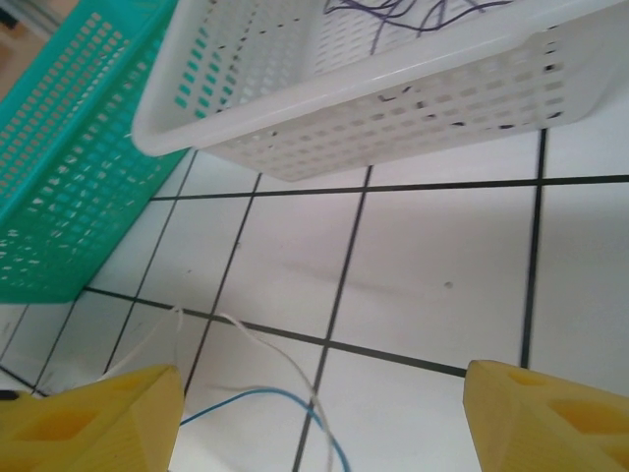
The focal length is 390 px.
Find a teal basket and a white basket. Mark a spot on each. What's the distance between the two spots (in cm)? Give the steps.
Teal basket: pixel (77, 182), depth ≈ 32.0 cm
White basket: pixel (307, 110), depth ≈ 15.3 cm
Offset in the image plane ≈ 19.4 cm
Depth offset = 32.0 - 15.3 = 16.7 cm
Straight-line distance = sqrt(offset in the image plane^2 + depth offset^2) = sqrt(19.4^2 + 16.7^2) = 25.6 cm
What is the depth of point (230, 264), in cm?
29.0
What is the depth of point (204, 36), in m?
0.265
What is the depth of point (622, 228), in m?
0.168
